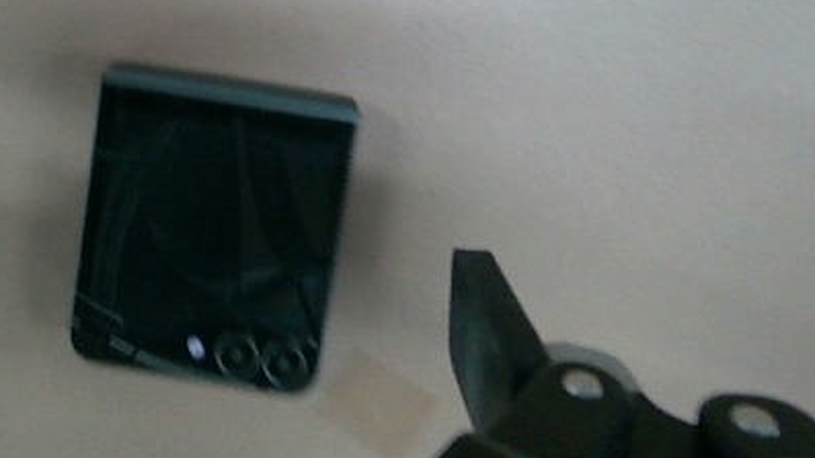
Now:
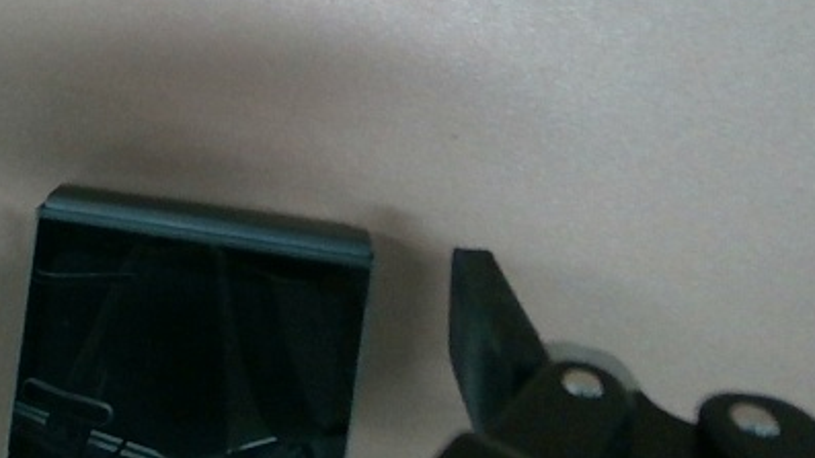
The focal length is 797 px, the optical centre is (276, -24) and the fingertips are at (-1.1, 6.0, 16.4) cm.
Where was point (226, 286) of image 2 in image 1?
[242, 146]
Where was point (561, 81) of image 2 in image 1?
out of view
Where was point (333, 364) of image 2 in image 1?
[325, 199]
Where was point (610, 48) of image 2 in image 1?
out of view
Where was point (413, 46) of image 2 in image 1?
out of view
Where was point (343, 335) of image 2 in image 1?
[333, 176]
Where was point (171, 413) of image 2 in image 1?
[202, 236]
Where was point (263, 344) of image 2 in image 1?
[273, 182]
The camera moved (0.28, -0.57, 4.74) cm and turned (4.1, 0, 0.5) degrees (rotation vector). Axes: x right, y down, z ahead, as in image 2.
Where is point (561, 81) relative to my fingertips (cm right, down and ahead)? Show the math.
Same point in image 1: out of view, so can't triangulate
Estimated depth ≈ 17.9 cm
Right of the camera = (x - centre x) · depth / focal length = (561 - 276) · 17.9 / 797 = 6.4 cm
Down from the camera = (y - centre y) · depth / focal length = (81 - (-24)) · 17.9 / 797 = 2.4 cm
From the fingertips = (right, down, depth) - fingertips = (6.4, 2.4, 17.9) - (-1.1, 6.0, 16.4) = (7.5, -3.6, 1.5) cm
Between the fingers? no
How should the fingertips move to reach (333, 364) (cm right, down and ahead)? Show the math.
Same point in image 1: (325, 199)
Lens distortion: small
Without the rotation = (325, 199) rotated by (-4.1, 0, -0.5) degrees = (328, 261)
Disparity in y = 261 - 364 = -103 px
Pixels from centre = 261 - (-24) = 285 px
Depth = (focal length · move down - pixels from centre · move ahead) / disparity = (797 · (-0.57) - 285 · 4.74) / (-103) = (-454.29 - 1350.9) / (-103) = -1805.19 / (-103) = 17.5 cm
Right of the camera = (x - centre x) · depth / focal length = (333 - 276) · 17.5 / 797 = 1.3 cm
Down from the camera = (y - centre y) · depth / focal length = (364 - (-24)) · 17.5 / 797 = 8.5 cm
From the fingertips = (right, down, depth) - fingertips = (1.3, 8.5, 17.5) - (-1.1, 6.0, 16.4) = (2.4, 2.5, 1.1) cm
Between the fingers? no
